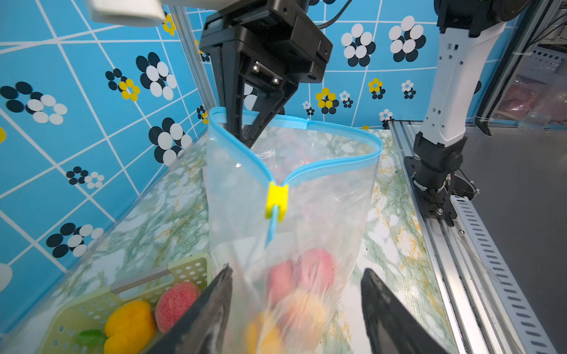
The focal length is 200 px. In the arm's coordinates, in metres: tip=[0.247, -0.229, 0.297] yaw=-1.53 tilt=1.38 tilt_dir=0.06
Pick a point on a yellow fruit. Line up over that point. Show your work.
Yellow fruit: pixel (130, 326)
Spot straight below the gripper: below the picture
Gap right in the picture ≈ -0.259 m
Gap up in the picture ≈ 0.051 m
Picture right, in the arm's axes = (cos(yaw), sin(yaw)) = (cos(-1.53), sin(-1.53)) = (0.041, -0.999)
Picture up, in the arm's axes = (-sin(yaw), cos(yaw)) = (0.999, 0.041)
Move = gap right * picture right + gap up * picture up = -0.259 * (0.041, -0.999) + 0.051 * (0.999, 0.041) = (0.040, 0.261) m
New position = tip + move = (0.247, -0.229) + (0.040, 0.261) = (0.287, 0.032) m
Distance to move = sqrt(0.040^2 + 0.261^2) = 0.264 m
Lined up before the move (within 0.02 m)? 0.264 >= 0.02, so no
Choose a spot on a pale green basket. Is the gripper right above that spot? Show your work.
Pale green basket: pixel (85, 314)
Spot straight below the gripper: below the picture
Gap right in the picture ≈ -0.339 m
Gap up in the picture ≈ 0.066 m
Picture right, in the arm's axes = (cos(yaw), sin(yaw)) = (cos(-1.53), sin(-1.53)) = (0.041, -0.999)
Picture up, in the arm's axes = (-sin(yaw), cos(yaw)) = (0.999, 0.041)
Move = gap right * picture right + gap up * picture up = -0.339 * (0.041, -0.999) + 0.066 * (0.999, 0.041) = (0.052, 0.341) m
New position = tip + move = (0.247, -0.229) + (0.052, 0.341) = (0.299, 0.112) m
Distance to move = sqrt(0.052^2 + 0.341^2) = 0.345 m
Lined up (within 0.02 m)? 0.345 >= 0.02, so no
